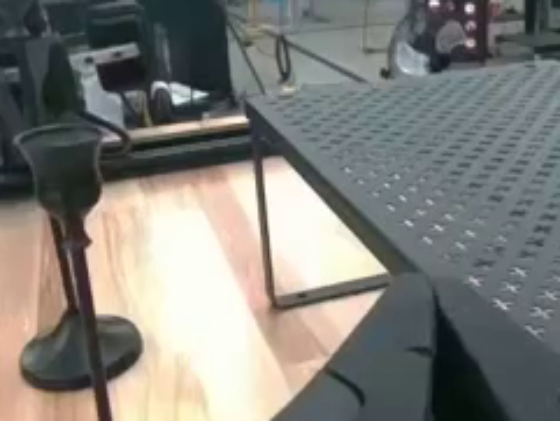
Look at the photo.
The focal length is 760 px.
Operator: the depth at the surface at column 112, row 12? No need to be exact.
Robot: Its depth is about 55 cm.
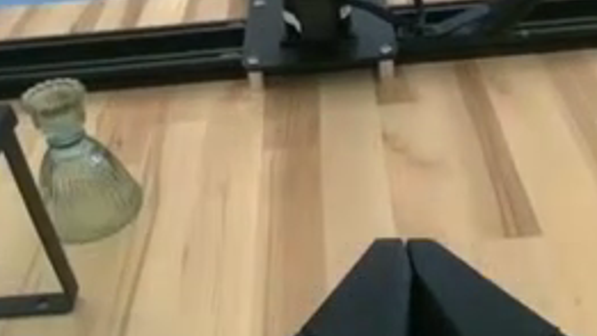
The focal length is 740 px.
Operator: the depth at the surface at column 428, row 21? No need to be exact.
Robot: Its depth is about 66 cm.
